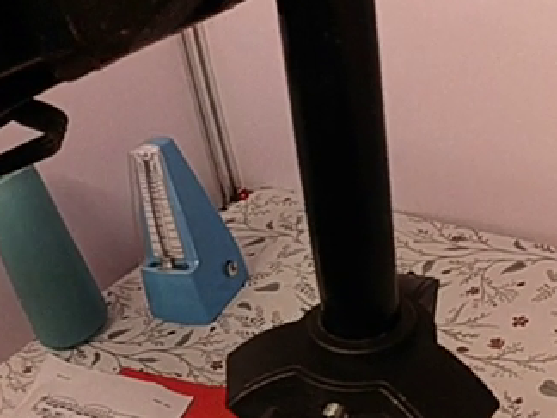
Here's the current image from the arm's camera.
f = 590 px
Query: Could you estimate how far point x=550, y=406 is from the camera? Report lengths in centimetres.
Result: 42 centimetres
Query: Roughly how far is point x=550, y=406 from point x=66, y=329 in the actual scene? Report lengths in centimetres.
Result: 53 centimetres
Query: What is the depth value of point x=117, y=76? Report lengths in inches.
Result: 32 inches
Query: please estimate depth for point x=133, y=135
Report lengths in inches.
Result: 34 inches
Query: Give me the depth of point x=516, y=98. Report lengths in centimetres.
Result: 59 centimetres
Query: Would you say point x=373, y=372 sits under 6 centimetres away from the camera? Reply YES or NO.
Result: NO
